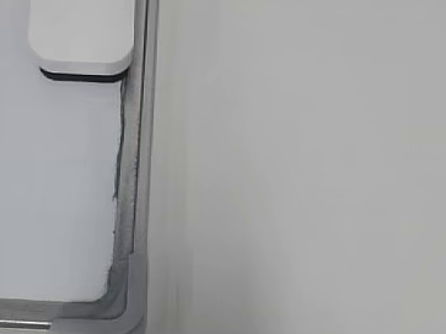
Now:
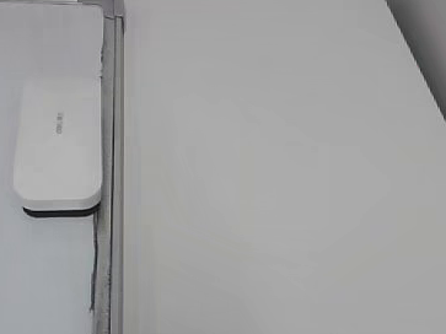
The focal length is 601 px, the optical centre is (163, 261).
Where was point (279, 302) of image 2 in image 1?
[324, 202]
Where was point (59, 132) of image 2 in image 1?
out of view
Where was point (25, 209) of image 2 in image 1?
[42, 69]
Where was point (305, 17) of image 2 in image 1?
out of view
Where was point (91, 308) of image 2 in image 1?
[115, 196]
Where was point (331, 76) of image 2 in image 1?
out of view
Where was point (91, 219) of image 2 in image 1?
[118, 86]
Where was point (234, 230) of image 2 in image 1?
[281, 111]
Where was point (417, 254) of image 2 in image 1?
out of view
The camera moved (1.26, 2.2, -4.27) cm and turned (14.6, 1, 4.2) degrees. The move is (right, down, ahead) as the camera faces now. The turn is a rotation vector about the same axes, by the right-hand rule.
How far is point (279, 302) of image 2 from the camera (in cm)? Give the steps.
In image 1: (324, 202)
Lens distortion: small
Corrected for the turn = (324, 202) rotated by (-14.6, -1, -4.2) degrees = (314, 345)
Shift in y = 345 − 302 = 43 px
Pixels from centre = 345 − 261 = 84 px
Depth = (focal length × move down − pixels from centre × move ahead) / shift = (601 × 2.2 − 84 × (-4.27)) / 43 = (1322.2 − (-358.68)) / 43 = 1680.88 / 43 = 39.1 cm
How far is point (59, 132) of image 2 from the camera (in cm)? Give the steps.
In image 1: out of view, so can't triangulate
Depth by eye ≈ 43.6 cm
